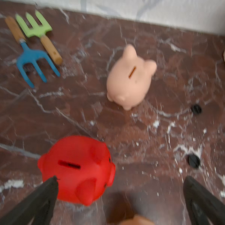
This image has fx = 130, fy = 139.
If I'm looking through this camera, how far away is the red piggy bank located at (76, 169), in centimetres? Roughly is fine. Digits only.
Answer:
18
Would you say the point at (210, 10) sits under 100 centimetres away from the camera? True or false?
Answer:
true
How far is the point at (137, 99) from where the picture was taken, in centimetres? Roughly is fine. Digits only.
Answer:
28
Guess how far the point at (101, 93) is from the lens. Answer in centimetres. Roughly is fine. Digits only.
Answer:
34
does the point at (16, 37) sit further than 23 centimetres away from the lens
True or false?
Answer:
true
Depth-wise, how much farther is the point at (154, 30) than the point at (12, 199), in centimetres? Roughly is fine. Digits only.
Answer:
22
